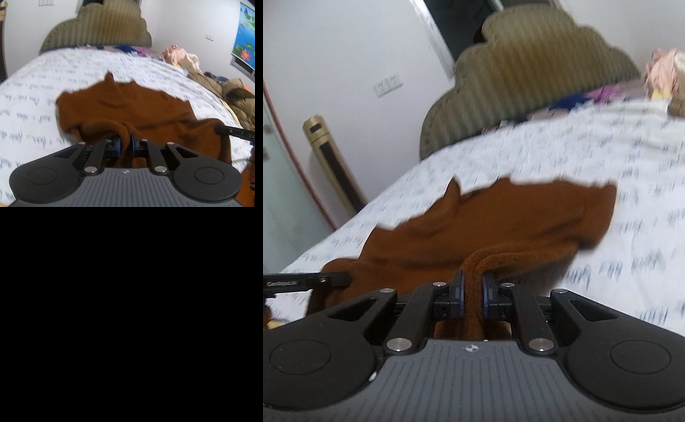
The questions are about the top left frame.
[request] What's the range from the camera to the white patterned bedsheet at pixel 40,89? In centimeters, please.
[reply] 30 cm
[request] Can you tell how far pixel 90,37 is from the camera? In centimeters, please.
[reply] 120 cm
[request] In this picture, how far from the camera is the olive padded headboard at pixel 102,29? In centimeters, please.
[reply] 125 cm
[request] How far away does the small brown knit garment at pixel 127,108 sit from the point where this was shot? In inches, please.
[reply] 12 in
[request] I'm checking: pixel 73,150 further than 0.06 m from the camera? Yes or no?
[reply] yes
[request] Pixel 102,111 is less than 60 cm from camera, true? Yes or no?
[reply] yes
